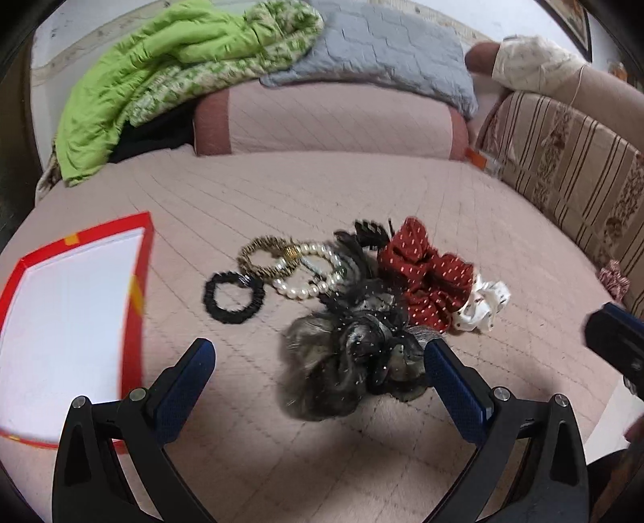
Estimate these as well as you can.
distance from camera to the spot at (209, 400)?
approx. 5.3 in
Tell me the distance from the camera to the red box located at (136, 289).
approx. 6.5 in
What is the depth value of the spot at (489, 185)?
approx. 19.9 in
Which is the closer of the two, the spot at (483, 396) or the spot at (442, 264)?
the spot at (483, 396)
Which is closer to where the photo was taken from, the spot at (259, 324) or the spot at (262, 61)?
the spot at (259, 324)
